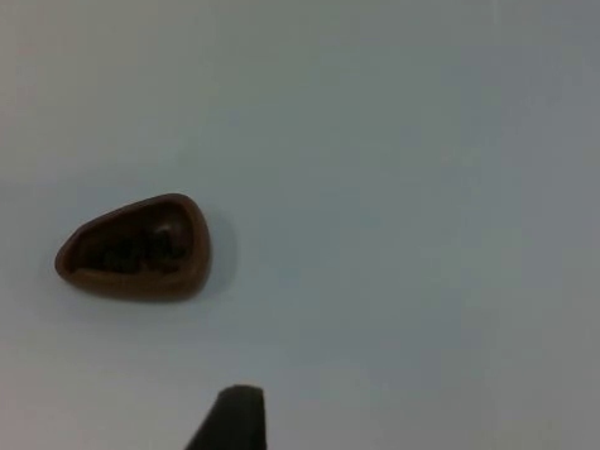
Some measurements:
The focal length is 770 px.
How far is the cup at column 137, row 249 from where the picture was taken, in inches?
19.4

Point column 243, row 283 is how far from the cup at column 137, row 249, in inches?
2.9

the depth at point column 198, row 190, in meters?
0.533

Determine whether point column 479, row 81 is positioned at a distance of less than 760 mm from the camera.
yes

